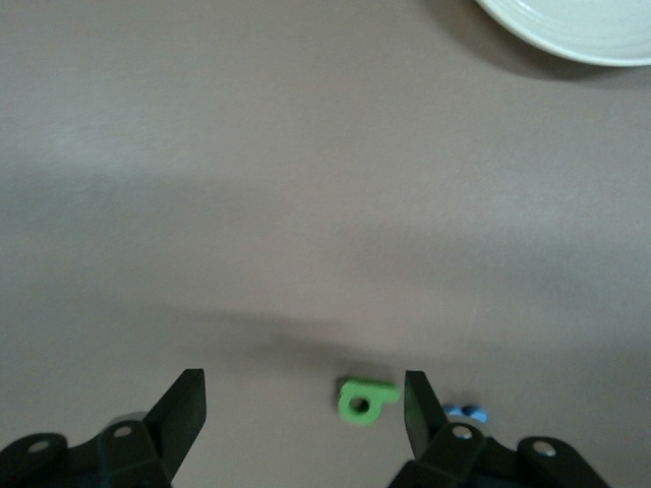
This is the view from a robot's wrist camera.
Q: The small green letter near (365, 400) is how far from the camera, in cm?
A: Approx. 22.0cm
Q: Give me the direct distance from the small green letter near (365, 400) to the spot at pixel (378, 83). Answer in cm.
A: Approx. 17.0cm
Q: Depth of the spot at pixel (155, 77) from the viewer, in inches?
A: Approx. 7.8in
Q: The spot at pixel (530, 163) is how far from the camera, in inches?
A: Approx. 8.1in
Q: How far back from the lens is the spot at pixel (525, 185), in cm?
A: Approx. 20.8cm
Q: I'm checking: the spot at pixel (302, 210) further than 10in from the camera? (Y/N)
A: N
